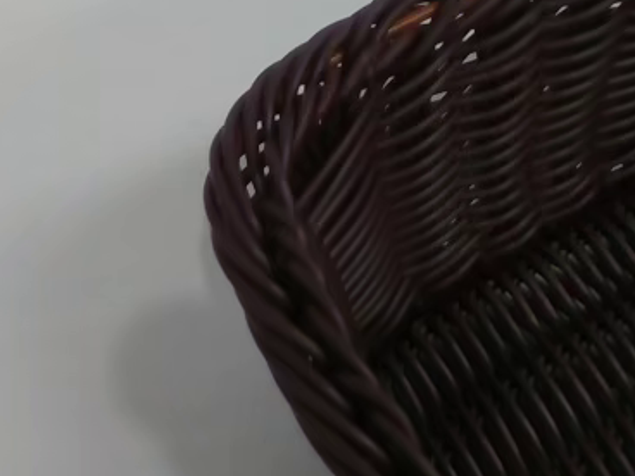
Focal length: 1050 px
If I'm looking through this camera, how far away is the spot at pixel column 94, row 180, in m? -> 0.413 m
If I'm looking through this camera, how far away is the spot at pixel column 515, row 233, in m? -> 0.390 m
If I'm looking through this camera, how far away is the spot at pixel column 128, row 23, in m? -> 0.449 m
If I'm looking through this camera, how far away is the spot at pixel column 414, row 261, in m? -> 0.364 m
If I'm looking through this camera, how far away is the spot at pixel column 611, row 283, in m? -> 0.391 m
